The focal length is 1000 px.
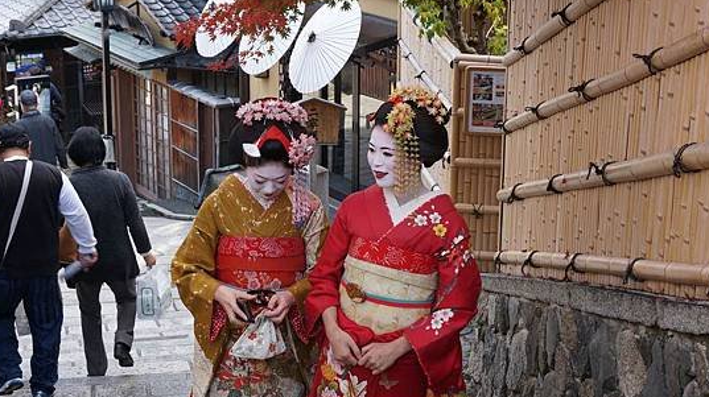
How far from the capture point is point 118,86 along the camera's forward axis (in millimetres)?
23837

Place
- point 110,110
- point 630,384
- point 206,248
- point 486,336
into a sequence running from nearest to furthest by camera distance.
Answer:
1. point 630,384
2. point 206,248
3. point 486,336
4. point 110,110

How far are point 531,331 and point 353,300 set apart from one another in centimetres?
170

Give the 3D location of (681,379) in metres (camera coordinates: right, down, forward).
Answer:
(1.22, 0.67, 3.75)

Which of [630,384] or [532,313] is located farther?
[532,313]

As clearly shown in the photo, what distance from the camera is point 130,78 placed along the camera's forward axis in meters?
23.5

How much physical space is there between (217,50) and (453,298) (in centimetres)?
781

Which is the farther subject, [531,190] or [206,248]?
[531,190]

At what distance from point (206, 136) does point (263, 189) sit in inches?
546

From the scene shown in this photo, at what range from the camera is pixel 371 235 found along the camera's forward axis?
4.57 m

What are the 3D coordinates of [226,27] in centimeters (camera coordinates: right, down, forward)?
(-86, -116, 676)

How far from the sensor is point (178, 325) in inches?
379

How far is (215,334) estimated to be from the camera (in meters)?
5.05

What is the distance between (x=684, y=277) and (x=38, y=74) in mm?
21014

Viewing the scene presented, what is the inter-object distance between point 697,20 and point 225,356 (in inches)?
109

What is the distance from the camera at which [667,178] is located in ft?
13.7

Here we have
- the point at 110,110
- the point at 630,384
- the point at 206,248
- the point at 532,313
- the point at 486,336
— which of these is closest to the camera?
the point at 630,384

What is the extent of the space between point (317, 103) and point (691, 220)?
7309mm

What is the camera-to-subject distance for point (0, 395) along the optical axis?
6.61 meters

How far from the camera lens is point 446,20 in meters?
10.1

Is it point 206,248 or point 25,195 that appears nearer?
point 206,248

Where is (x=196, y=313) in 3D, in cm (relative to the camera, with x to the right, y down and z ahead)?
(-80, 58, 503)

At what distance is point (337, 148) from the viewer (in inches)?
693
